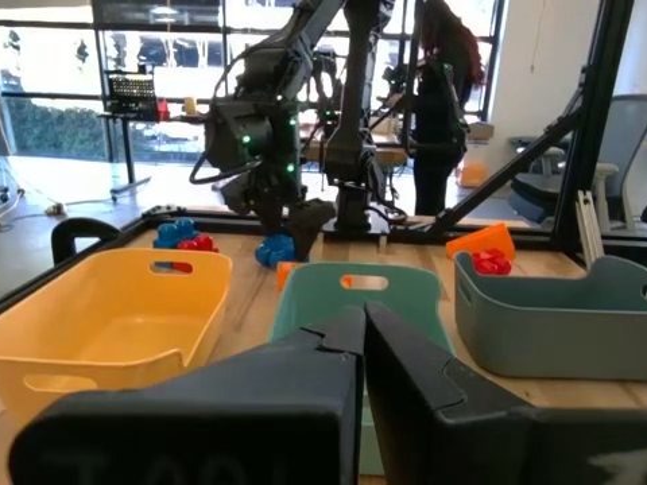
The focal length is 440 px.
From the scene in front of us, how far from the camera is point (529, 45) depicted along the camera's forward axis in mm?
3956

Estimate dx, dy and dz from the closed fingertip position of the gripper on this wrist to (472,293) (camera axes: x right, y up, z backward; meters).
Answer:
(0.133, -0.028, -0.308)

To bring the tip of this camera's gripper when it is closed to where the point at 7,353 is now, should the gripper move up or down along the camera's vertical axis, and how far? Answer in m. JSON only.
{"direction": "down", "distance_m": 0.062}

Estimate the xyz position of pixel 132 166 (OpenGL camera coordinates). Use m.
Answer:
(-1.790, 0.713, -4.067)

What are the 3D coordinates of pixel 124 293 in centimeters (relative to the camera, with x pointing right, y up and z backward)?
(-21.2, -5.4, -46.1)

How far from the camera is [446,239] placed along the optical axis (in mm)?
758

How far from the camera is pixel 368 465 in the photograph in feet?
0.927

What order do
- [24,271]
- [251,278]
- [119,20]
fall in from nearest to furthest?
[251,278] < [24,271] < [119,20]

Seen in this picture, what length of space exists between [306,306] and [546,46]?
4440 mm

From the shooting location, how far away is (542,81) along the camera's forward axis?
4038mm

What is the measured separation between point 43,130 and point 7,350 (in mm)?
4599

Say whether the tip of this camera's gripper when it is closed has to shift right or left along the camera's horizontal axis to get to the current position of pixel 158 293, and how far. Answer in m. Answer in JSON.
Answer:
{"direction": "left", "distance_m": 0.187}

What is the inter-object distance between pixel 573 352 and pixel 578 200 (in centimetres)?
42.4

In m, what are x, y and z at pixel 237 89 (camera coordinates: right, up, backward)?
(-0.110, 0.196, -0.559)

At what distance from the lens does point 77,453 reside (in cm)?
3.5

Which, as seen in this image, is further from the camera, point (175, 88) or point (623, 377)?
point (175, 88)

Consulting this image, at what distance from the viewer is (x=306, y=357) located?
0.228 feet

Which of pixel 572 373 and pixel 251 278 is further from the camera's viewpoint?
pixel 251 278

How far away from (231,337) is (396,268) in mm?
187

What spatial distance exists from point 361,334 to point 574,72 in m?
4.758

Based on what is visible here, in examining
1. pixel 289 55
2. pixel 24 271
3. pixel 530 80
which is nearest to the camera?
pixel 289 55

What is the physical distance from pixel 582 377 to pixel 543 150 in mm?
428

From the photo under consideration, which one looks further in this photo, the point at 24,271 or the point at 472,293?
the point at 24,271

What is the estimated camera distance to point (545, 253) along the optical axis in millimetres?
751

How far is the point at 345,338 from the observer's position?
8.2 centimetres

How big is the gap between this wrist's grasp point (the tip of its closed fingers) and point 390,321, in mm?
18

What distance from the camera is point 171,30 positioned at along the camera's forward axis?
12.241 feet
